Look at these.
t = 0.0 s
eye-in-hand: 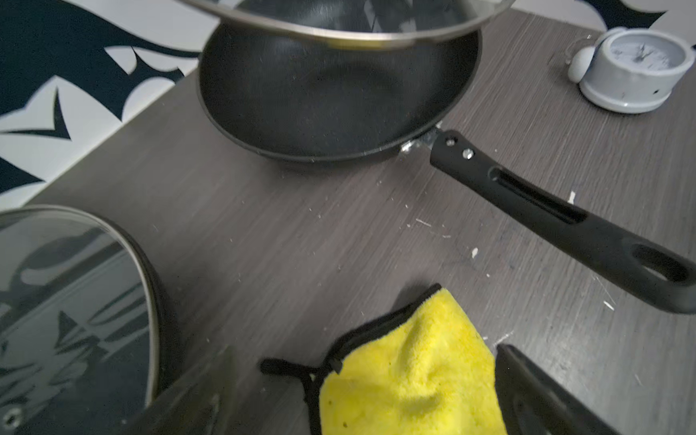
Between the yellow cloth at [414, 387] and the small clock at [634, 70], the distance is 373mm.
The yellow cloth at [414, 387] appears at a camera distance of 197mm.
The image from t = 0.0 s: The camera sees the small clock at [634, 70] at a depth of 266mm.
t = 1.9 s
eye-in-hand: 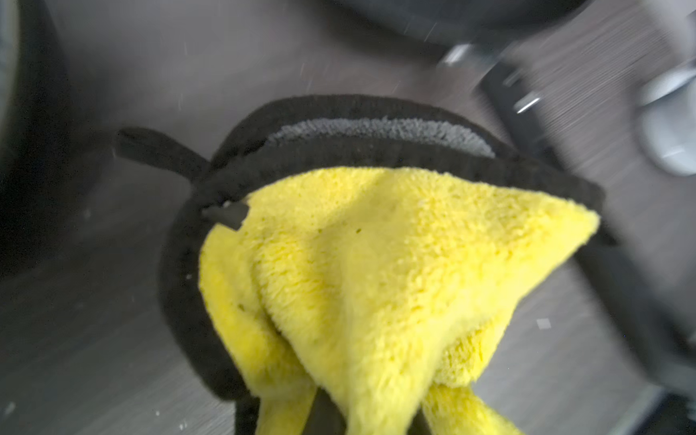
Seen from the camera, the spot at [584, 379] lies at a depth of 227mm.
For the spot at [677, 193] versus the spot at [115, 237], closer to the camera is the spot at [115, 237].
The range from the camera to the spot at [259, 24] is 230mm.
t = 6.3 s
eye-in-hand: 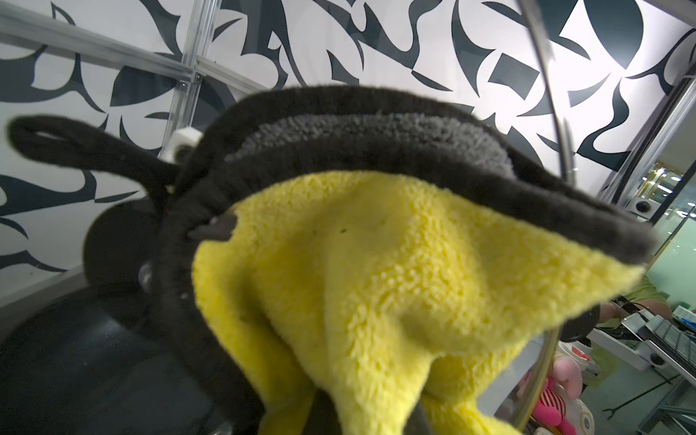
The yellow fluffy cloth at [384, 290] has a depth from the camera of 58mm.
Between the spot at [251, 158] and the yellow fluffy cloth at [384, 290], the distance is 42mm.
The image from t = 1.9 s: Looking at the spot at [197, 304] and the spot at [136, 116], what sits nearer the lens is the spot at [197, 304].
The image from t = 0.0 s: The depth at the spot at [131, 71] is 412mm.
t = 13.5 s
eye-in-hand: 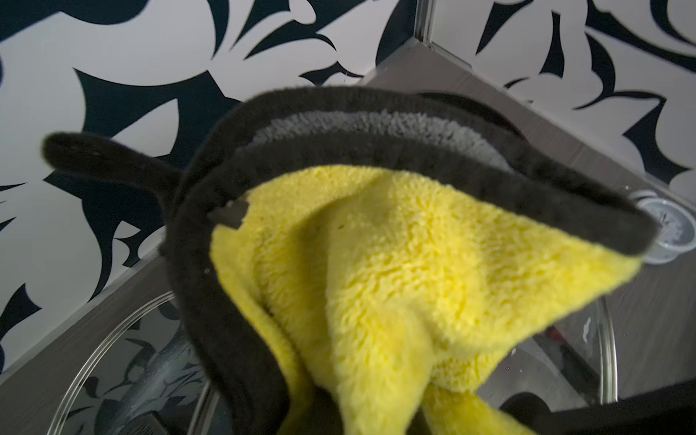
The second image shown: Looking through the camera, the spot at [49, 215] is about 189mm away.
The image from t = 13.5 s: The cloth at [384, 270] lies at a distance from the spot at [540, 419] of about 132mm.
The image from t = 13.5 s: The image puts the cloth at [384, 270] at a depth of 59mm.
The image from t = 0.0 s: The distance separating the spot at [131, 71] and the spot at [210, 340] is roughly 399mm.
